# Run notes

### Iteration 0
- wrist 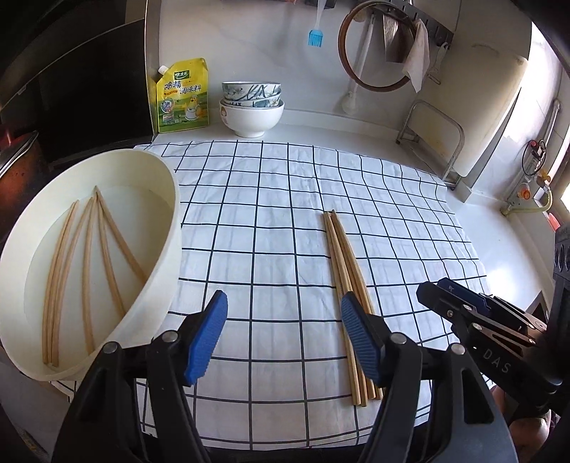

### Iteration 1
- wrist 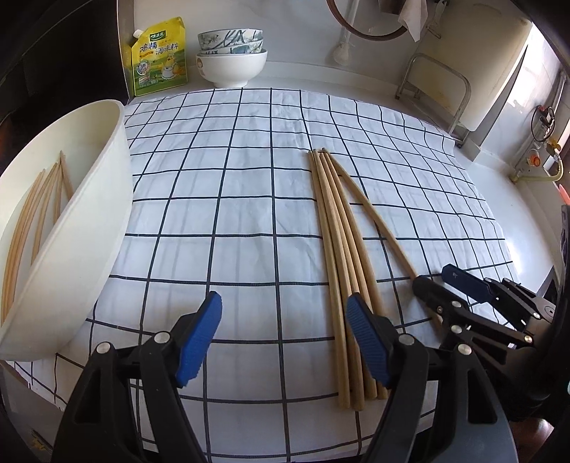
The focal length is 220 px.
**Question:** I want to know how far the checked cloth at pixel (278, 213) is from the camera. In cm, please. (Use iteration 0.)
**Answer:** about 28.5 cm

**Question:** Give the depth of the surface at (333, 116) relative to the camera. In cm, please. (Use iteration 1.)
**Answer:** about 29.2 cm

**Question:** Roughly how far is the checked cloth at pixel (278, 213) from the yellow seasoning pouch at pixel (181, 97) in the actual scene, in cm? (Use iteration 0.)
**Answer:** about 37.9 cm

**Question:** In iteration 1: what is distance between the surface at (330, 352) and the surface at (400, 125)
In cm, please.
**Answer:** about 37.2 cm

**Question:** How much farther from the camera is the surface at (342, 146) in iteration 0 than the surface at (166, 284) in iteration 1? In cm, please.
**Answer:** 32.2 cm

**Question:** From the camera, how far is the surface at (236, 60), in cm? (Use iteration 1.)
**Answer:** about 26.3 cm

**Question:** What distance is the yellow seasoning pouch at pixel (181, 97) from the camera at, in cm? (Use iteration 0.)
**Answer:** about 37.8 cm

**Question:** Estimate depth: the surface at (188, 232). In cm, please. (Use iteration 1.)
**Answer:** about 15.9 cm

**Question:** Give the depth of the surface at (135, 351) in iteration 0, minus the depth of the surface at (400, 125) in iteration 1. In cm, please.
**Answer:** -24.2 cm

